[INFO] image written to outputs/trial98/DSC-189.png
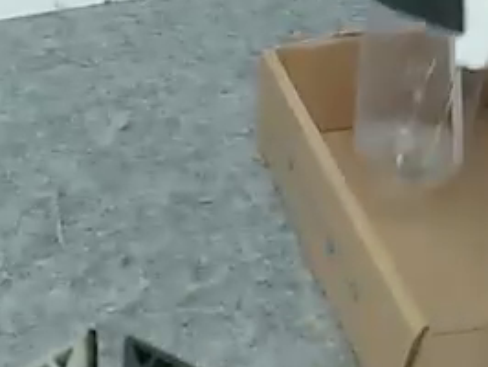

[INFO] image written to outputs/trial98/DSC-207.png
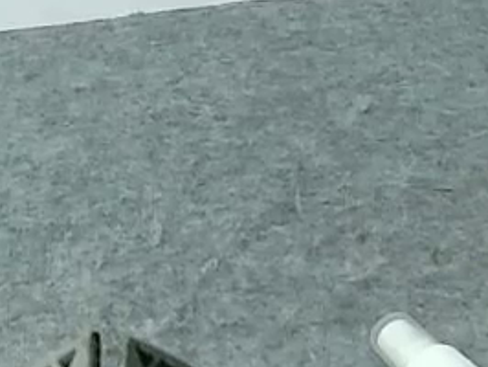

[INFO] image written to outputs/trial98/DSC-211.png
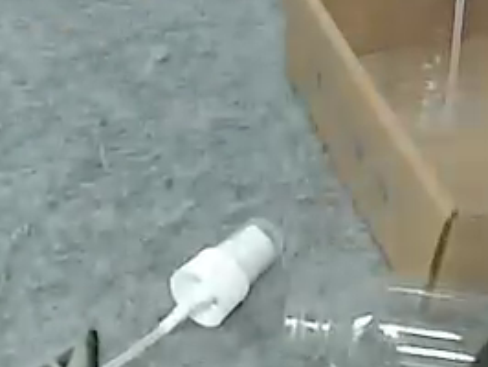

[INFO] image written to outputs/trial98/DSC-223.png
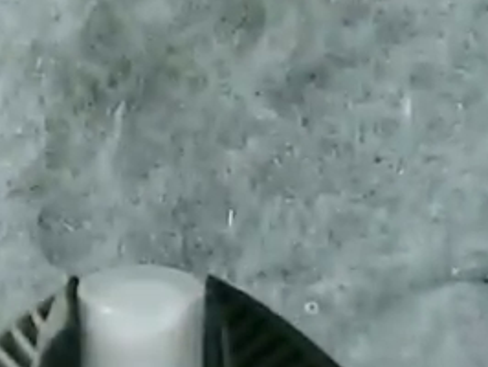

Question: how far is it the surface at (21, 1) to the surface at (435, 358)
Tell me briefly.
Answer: Close to 11.0 cm.

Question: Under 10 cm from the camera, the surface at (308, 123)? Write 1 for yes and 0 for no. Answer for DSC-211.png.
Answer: 0

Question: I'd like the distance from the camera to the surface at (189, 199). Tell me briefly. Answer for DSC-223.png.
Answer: The camera is 16.6 cm from the surface at (189, 199).

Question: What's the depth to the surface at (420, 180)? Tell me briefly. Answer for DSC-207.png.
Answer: Approximately 44.6 cm.

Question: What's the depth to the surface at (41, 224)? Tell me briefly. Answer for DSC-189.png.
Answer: The camera is 31.9 cm from the surface at (41, 224).

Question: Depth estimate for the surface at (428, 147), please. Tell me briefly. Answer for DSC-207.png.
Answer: It's 46.6 cm away.

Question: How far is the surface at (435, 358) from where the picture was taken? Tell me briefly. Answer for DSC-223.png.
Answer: 16.9 cm, roughly.

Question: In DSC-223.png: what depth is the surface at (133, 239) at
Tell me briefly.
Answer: I'd say 16.6 cm.

